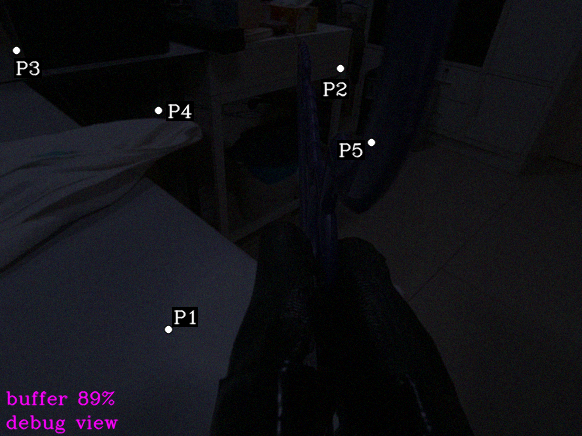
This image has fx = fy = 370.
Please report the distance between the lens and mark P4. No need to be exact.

0.95 meters

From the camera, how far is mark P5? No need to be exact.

0.06 meters

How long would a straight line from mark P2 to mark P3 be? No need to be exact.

0.82 meters

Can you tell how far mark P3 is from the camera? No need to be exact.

0.64 meters

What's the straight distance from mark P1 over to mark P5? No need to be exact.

0.22 meters

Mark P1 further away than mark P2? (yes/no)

No

